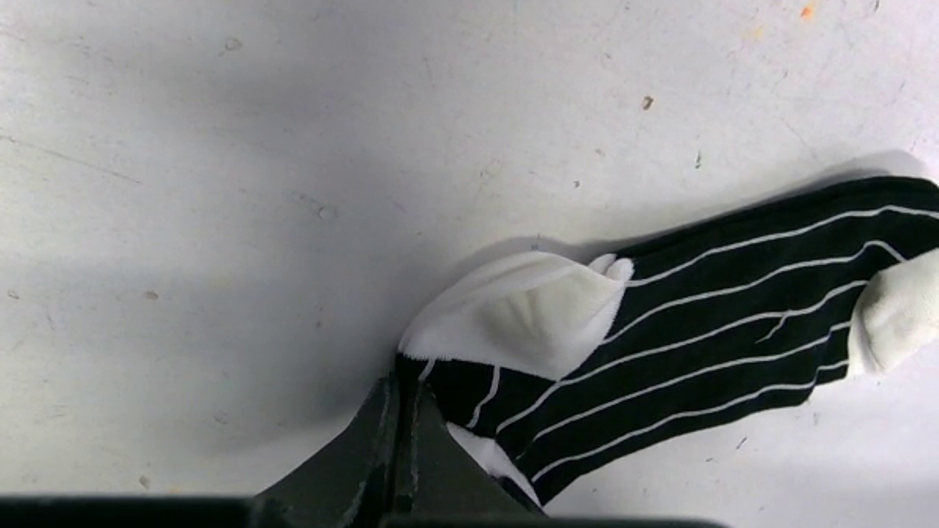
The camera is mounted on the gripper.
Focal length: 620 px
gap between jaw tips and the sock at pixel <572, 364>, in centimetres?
about 4.4 cm

